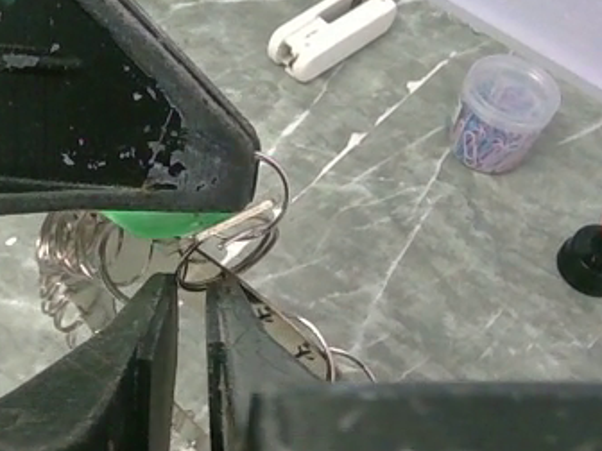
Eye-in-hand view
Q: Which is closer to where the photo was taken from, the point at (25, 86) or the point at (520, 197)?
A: the point at (25, 86)
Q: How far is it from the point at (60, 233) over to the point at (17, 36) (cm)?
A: 7.7 cm
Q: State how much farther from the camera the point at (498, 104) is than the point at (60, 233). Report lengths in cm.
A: 28.9 cm
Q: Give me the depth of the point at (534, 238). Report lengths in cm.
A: 46.8 cm
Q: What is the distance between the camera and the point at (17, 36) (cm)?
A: 10.2 cm
